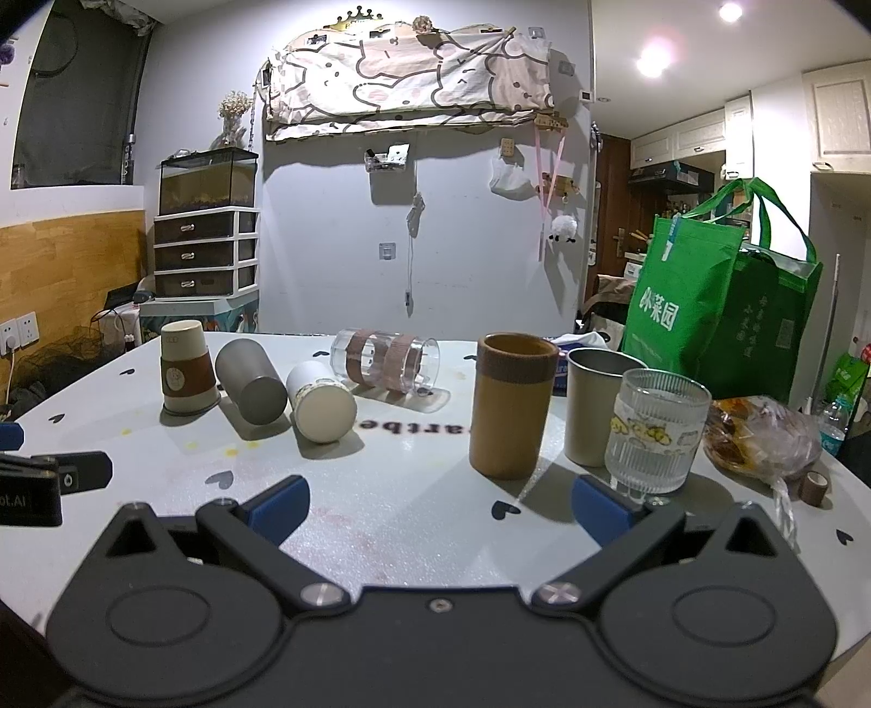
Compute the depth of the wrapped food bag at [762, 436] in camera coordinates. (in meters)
I'd estimate 0.33m.
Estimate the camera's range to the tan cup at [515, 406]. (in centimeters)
The camera is 34cm from the tan cup at [515, 406].
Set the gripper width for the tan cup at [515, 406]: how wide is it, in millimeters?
Best guess: 68mm.
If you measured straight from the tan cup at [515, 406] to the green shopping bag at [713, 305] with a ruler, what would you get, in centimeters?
About 30cm.
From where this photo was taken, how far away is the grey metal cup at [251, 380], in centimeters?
40cm from the camera.
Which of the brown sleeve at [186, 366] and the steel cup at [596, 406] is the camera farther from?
The farther one is the brown sleeve.
